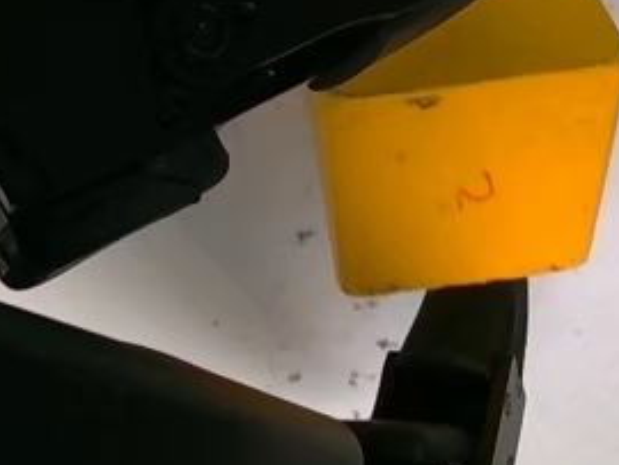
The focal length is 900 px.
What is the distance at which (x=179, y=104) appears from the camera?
3.49 inches

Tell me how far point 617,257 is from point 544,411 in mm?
81

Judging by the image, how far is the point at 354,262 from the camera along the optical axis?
5.69 inches

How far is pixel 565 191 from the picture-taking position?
0.14 meters

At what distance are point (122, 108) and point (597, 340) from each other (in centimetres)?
22.1

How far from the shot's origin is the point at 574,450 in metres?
0.33

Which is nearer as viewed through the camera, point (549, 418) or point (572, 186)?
point (572, 186)

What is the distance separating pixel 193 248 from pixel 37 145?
0.14 metres

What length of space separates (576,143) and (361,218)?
3.4 cm

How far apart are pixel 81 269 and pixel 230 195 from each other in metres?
0.04

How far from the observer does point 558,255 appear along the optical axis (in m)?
0.15

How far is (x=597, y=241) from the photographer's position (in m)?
0.24

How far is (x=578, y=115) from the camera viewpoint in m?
0.13

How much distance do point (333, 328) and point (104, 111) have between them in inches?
7.04

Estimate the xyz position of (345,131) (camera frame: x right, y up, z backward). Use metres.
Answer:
(0.005, 0.014, -0.128)

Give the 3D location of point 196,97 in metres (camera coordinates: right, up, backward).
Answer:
(-0.011, 0.013, -0.089)

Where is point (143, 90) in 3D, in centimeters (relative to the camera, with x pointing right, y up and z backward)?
(-1.6, 1.4, -8.6)

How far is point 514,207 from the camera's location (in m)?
0.14

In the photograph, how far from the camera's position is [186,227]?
21.8 centimetres
